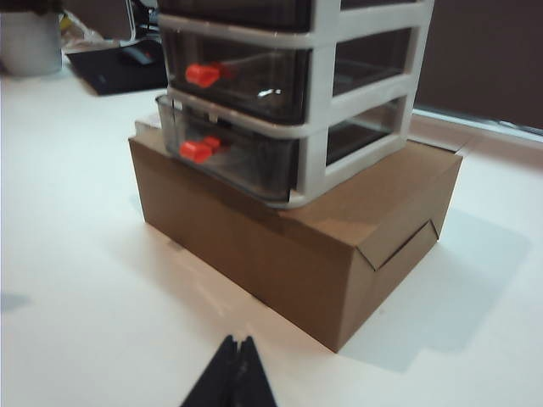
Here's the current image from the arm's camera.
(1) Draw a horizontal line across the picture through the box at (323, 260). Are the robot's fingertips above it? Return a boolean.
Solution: False
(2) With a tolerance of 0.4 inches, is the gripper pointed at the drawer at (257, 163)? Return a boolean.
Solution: False
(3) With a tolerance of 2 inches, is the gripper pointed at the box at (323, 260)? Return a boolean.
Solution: False
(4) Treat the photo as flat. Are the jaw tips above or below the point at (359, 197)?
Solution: Below
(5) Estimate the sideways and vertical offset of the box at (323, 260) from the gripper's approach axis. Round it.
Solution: 1 inch right / 3 inches down
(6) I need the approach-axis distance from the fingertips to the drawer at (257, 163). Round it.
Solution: 6 inches
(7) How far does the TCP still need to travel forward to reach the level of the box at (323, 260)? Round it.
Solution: 5 inches
